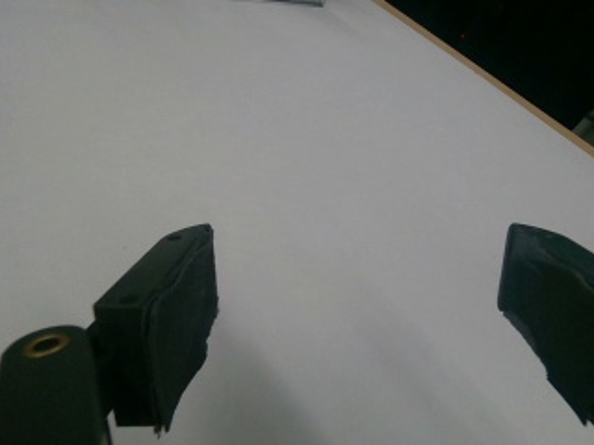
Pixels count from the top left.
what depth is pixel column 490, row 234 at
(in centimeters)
I'd estimate 22.6 cm.
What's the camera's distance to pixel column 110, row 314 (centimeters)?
Approximately 6.4 cm.
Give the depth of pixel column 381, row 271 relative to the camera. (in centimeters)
The depth is 18.1 cm.
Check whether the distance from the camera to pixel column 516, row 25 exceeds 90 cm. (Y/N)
Y
